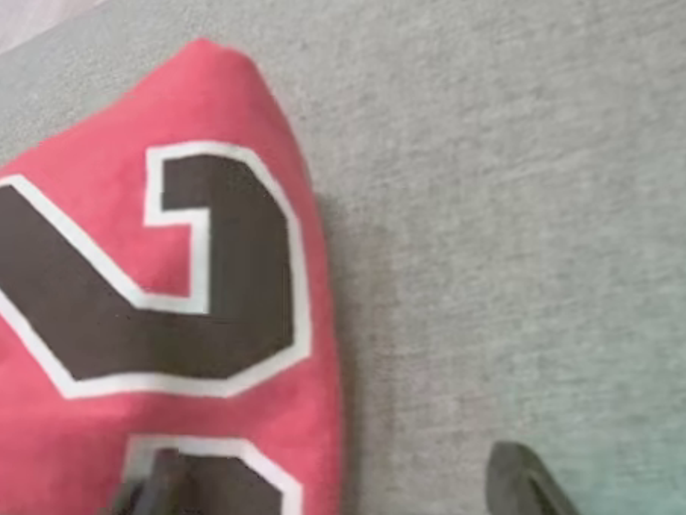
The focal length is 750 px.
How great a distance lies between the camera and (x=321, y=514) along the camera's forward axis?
95mm

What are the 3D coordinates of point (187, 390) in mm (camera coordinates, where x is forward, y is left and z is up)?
(100, 21, -18)

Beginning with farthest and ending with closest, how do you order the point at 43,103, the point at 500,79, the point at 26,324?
the point at 43,103 > the point at 500,79 > the point at 26,324

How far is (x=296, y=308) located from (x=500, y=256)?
0.04 meters

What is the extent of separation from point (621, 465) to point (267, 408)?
48mm

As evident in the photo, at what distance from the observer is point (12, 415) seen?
0.10 metres

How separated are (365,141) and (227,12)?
0.295ft

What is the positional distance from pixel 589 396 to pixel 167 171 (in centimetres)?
7.0

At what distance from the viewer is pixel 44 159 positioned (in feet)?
0.42

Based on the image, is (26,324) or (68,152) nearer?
(26,324)

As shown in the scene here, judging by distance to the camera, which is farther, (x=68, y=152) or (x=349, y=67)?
(x=349, y=67)

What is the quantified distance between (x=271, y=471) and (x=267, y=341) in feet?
0.06

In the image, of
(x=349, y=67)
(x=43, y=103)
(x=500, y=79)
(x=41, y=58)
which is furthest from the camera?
(x=41, y=58)

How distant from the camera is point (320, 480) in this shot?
98 mm

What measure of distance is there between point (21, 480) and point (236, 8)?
166 millimetres

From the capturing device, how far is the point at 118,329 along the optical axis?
0.10 meters

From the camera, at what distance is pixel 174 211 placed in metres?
0.11

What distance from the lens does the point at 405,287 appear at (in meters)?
0.13

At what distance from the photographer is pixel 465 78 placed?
15.4 cm

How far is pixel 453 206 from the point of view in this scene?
0.13 m

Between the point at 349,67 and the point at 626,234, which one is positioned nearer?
the point at 626,234

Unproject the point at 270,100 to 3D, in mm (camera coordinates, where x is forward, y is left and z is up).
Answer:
(133, 12, 26)

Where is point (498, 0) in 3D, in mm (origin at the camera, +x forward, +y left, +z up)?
(166, -32, 51)
